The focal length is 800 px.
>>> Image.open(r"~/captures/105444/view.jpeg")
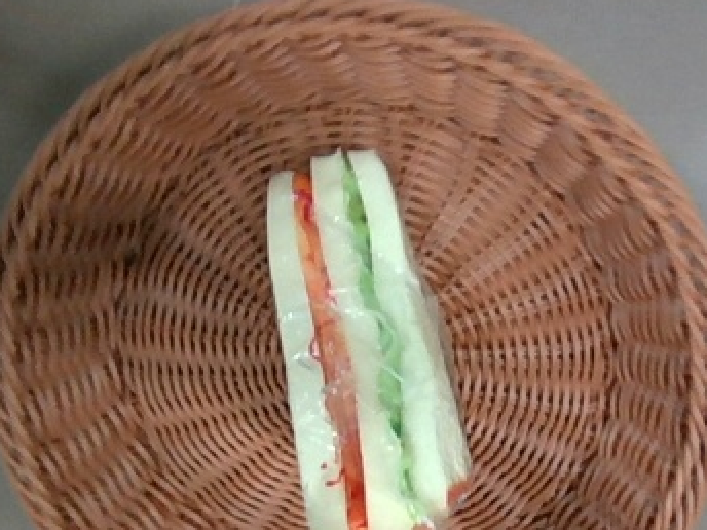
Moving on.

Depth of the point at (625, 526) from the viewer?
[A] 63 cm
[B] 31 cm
[B]

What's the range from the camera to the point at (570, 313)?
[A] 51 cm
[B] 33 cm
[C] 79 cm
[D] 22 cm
[B]

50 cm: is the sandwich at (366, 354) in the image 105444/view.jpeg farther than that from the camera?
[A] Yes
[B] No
[B]

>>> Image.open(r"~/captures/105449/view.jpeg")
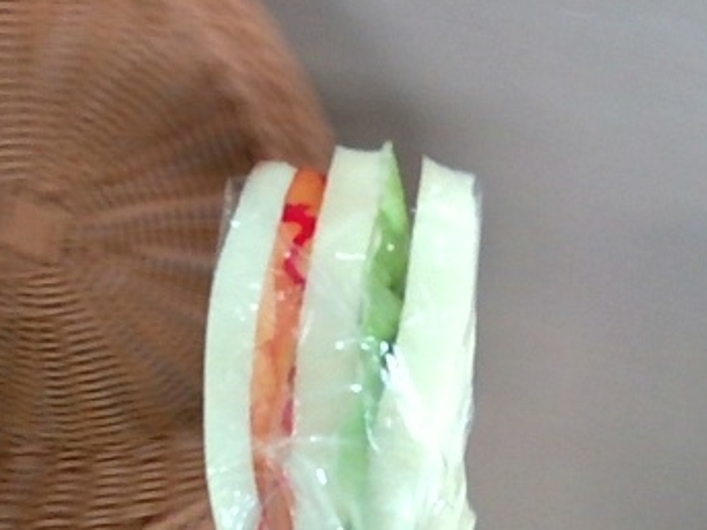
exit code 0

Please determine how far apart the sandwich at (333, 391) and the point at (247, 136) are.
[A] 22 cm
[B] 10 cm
[A]

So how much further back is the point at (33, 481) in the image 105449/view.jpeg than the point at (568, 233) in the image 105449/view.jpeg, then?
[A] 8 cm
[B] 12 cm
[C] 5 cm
[C]

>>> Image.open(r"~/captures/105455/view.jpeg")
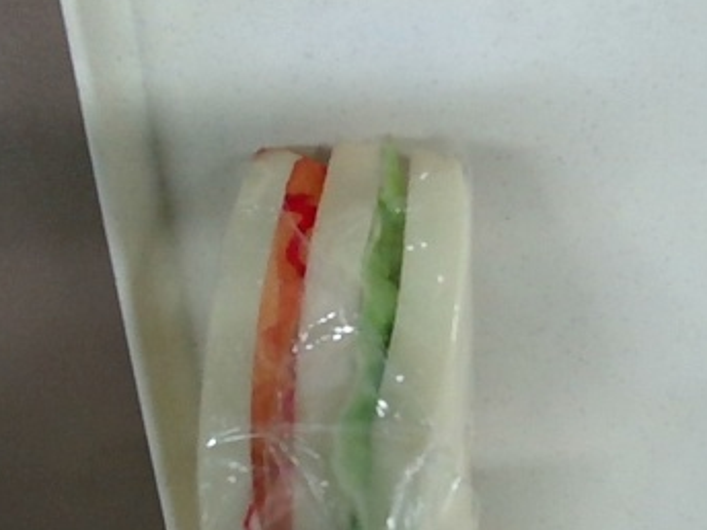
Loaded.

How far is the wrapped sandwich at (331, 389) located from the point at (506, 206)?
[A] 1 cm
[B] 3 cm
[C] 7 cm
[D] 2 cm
[C]

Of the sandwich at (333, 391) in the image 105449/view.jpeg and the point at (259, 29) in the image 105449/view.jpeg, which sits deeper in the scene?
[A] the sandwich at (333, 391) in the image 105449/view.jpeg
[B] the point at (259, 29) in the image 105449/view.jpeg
[B]

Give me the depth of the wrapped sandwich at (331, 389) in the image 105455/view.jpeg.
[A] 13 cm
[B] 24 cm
[A]

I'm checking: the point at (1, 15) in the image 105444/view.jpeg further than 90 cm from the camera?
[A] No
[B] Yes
[A]

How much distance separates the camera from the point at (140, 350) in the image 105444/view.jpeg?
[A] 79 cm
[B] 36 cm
[B]

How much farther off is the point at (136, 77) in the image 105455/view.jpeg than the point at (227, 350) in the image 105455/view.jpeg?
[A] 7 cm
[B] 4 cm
[B]

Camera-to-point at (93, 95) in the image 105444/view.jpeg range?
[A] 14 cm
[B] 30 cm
[B]

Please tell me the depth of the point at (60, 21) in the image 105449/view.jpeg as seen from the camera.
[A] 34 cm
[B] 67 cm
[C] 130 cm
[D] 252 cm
[A]

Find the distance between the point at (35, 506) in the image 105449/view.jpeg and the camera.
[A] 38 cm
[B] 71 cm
[A]

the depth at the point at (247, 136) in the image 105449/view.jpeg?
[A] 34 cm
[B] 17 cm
[A]

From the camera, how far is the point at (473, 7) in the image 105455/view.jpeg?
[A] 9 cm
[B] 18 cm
[B]

